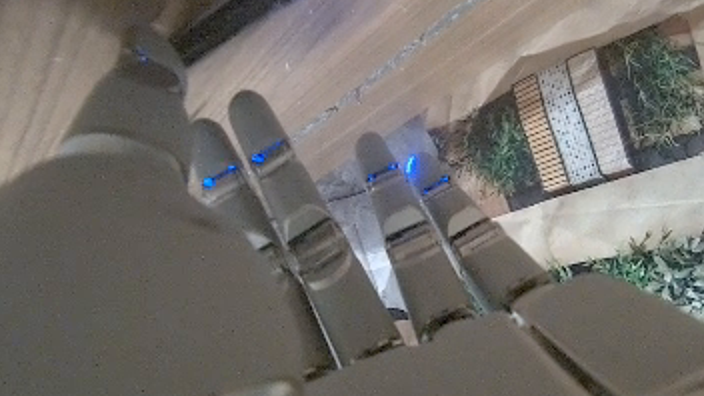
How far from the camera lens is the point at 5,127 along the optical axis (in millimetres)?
147

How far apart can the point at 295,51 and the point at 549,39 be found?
0.379m

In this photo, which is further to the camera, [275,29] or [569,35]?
[569,35]

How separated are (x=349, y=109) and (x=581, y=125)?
0.271 meters

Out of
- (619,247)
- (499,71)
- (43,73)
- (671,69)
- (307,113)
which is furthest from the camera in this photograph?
(499,71)

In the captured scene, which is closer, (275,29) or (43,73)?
(43,73)

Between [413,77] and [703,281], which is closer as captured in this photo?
[413,77]

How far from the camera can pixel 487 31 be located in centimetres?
35.0

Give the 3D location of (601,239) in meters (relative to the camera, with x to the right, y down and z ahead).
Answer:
(0.271, 0.042, 0.473)

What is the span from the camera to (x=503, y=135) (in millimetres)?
515

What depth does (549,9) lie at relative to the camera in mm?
385

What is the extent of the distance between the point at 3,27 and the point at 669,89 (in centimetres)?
49.3

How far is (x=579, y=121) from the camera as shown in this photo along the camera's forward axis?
469mm

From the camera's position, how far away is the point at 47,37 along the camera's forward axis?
0.119 metres

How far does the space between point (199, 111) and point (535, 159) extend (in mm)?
400

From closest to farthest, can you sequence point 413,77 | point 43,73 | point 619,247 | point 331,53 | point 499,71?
point 43,73, point 331,53, point 413,77, point 619,247, point 499,71

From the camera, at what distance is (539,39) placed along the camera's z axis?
0.486m

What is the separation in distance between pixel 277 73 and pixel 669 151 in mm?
400

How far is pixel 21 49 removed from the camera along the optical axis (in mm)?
118

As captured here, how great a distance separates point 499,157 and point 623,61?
14.8 cm

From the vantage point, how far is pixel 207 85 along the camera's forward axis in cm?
19.2

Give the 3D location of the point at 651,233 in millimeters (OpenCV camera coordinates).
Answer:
(306, 33, 444)

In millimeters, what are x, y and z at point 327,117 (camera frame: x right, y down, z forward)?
(-18, -54, 338)
